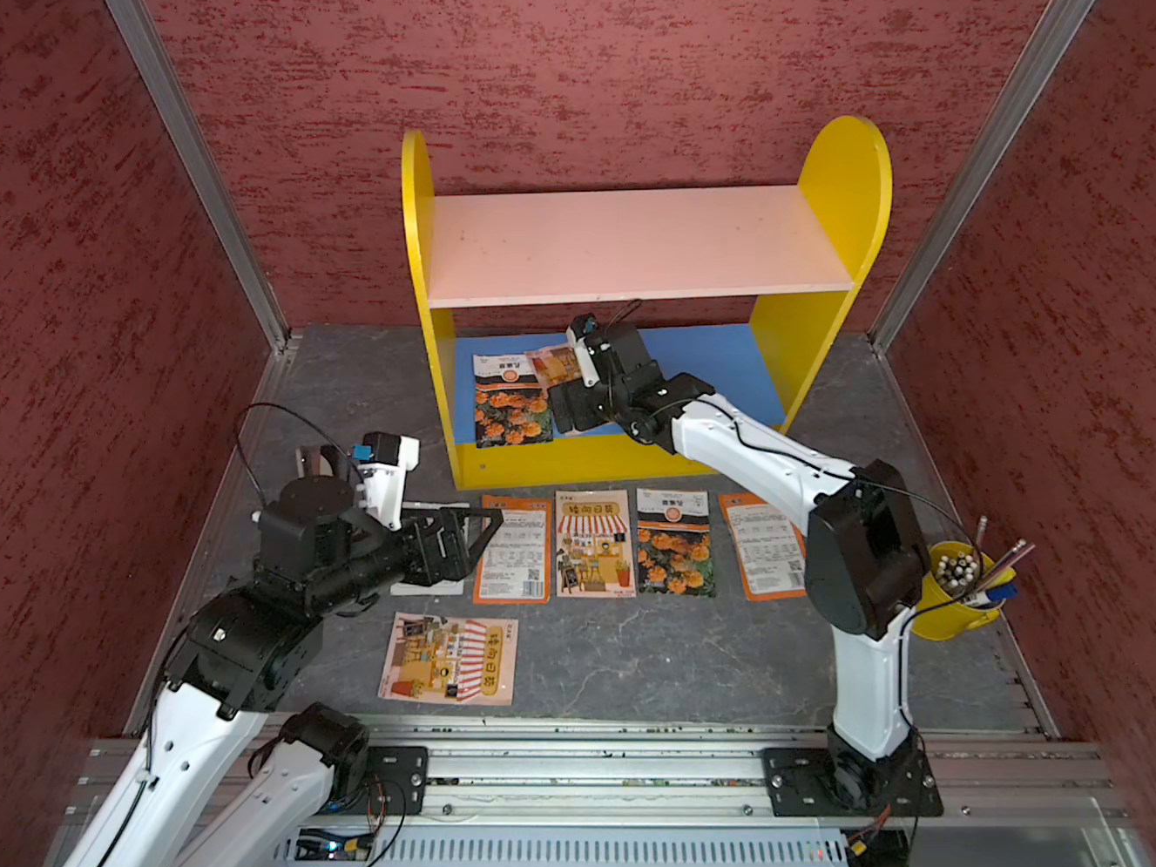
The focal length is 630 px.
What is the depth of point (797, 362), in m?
0.84
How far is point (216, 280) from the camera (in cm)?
105.2
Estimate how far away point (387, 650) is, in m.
0.85
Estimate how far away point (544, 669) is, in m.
0.84
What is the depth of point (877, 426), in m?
1.10
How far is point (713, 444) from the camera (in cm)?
62.6
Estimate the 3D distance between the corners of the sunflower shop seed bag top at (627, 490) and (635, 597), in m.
0.17
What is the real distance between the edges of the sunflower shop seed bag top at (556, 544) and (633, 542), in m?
0.12
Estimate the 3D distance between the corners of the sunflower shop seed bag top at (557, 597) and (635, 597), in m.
0.11
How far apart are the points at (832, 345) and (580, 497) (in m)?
0.43
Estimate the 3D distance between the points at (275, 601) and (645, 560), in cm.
56.5
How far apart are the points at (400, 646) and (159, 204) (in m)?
0.71
